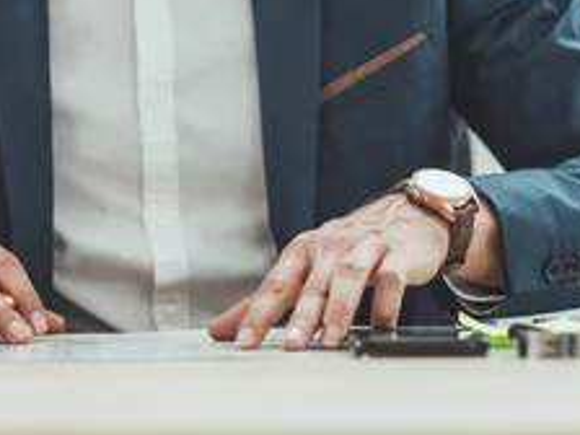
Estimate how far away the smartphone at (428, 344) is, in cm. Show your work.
Opposite edges: (349, 342), (489, 342)
Real span parallel to the image plane ≈ 8.8 cm
Span in pixels = 489 − 349 = 140 px
Focal length ≈ 2070 px
Depth = focal length × real span / span in pixels = 2070 × 8.8 / 140 = 130.1 cm
